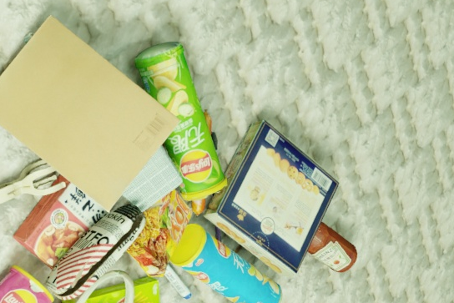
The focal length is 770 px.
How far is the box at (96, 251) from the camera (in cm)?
101.0
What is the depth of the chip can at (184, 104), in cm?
109.2
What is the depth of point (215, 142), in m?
1.198
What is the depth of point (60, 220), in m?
1.029
